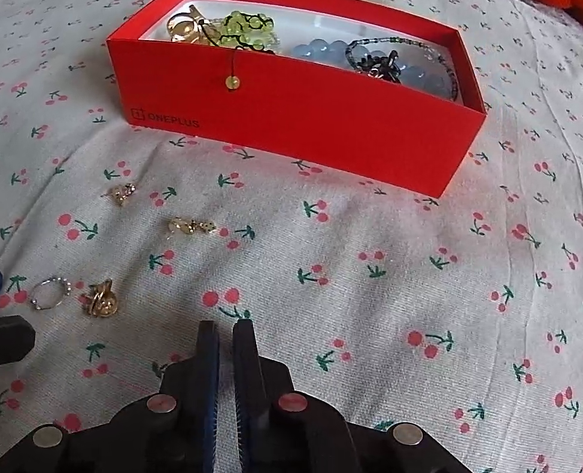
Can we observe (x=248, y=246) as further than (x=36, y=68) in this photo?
No

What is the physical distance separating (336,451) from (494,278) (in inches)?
4.66

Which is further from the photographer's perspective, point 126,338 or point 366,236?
point 366,236

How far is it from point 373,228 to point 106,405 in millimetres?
125

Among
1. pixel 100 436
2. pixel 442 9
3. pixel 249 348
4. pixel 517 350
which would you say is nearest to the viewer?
pixel 100 436

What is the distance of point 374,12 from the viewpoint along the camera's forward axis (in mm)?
189

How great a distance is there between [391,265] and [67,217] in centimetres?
14.2

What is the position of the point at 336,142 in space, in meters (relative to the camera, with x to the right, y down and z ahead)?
(0.022, -0.043, 0.167)

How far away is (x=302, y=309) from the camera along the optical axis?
135 mm

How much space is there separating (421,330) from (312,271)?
0.160ft

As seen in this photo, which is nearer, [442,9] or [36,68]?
[36,68]

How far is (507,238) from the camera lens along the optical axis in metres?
0.164

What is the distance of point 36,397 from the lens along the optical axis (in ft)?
0.317

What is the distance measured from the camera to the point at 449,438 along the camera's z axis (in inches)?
4.28

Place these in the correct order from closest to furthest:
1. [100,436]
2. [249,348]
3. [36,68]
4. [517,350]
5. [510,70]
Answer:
[100,436] → [249,348] → [517,350] → [36,68] → [510,70]

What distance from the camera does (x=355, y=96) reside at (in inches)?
5.70

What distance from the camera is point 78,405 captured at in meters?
0.099

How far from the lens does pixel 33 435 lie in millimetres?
55

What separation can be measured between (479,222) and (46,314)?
20.0cm

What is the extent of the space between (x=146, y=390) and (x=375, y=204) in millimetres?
122

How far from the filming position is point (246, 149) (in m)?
0.181

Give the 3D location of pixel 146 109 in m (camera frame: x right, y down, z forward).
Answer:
(-0.074, -0.068, 0.175)

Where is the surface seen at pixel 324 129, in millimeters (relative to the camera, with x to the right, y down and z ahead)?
(16, -48, 163)
